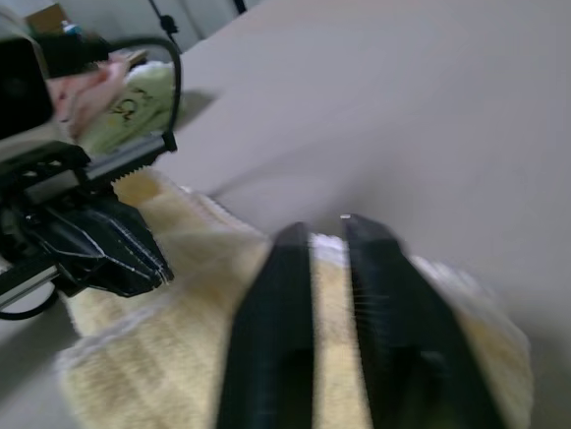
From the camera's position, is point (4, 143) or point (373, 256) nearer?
point (373, 256)

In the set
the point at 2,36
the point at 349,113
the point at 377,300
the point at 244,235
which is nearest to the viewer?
the point at 377,300

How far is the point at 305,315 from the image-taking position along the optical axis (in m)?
0.06

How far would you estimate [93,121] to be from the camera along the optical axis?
0.42 m

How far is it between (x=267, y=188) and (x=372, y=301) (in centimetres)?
21.6

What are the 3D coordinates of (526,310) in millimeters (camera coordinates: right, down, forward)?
(90, 36, 144)

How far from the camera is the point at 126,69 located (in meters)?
0.42

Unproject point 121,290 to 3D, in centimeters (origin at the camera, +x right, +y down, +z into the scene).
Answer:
(-5.6, 2.6, 13.3)

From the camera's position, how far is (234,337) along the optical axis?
63mm

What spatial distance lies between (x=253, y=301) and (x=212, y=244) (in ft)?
0.43

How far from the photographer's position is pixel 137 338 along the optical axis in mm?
164

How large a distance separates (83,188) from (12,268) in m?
0.04

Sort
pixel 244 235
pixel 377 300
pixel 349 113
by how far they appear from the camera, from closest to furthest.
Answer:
pixel 377 300 → pixel 244 235 → pixel 349 113

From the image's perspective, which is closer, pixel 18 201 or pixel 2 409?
pixel 18 201

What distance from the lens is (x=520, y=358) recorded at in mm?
114

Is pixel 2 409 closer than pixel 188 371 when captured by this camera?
No

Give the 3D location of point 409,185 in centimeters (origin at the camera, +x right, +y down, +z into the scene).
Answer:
(7.0, -1.7, 22.0)

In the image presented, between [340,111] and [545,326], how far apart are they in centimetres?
22.5

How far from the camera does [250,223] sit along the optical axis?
0.833 feet

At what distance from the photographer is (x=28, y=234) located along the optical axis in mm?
154

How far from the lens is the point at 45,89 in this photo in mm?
158
